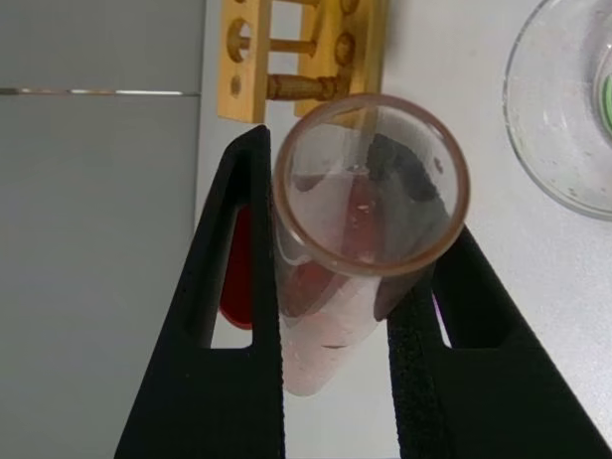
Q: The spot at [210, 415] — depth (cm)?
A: It's roughly 7.4 centimetres from the lens.
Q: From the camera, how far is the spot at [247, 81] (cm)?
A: 32.0 centimetres or so.
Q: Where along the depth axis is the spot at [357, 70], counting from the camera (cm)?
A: 36.3 centimetres or so.
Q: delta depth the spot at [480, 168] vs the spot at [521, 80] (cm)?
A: Depth difference is 6.4 centimetres.
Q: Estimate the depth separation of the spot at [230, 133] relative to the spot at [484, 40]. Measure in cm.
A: Something like 19.9 centimetres.
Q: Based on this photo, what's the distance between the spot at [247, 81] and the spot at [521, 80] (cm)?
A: It comes to 13.2 centimetres.
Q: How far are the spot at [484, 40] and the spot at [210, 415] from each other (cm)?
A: It's about 27.8 centimetres.
